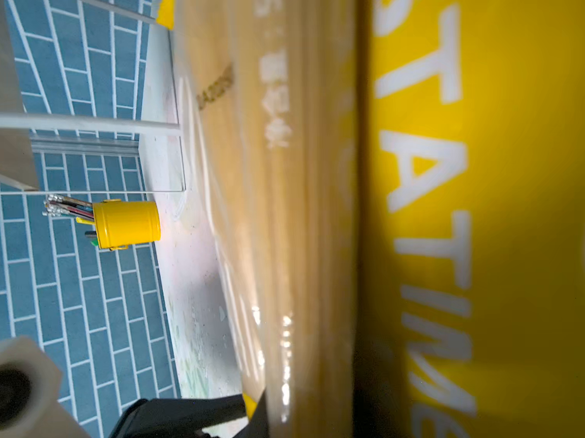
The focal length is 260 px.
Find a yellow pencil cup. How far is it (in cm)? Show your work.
Location: (127, 221)
Edge pixels: (124, 202), (130, 244)
Span in the image = √((130 - 124)² + (244 - 202)²) = 42 px
Real span ≈ 8.8 cm
Distance = focal length · real span / span in the image = 260 · 8.8 / 42 = 54.5 cm
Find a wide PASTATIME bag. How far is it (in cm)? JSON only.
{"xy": [522, 166], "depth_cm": 4.5}
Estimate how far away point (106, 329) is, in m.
0.659
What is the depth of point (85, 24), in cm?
44.6
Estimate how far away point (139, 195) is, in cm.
76.8
